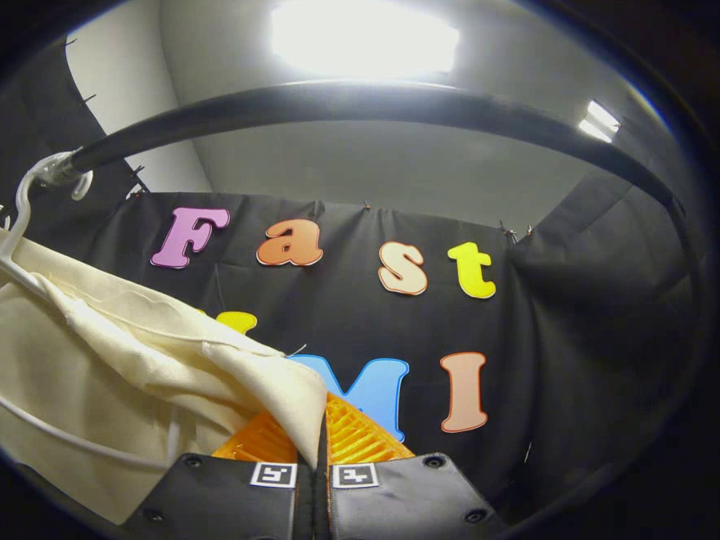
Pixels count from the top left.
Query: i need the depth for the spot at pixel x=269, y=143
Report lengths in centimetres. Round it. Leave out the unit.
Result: 199
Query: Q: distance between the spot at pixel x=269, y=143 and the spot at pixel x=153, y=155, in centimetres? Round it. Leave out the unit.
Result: 103
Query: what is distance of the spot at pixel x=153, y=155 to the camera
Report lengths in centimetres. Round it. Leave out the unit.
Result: 142
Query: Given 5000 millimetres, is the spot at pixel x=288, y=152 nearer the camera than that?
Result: yes
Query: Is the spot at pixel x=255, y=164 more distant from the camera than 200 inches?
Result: no
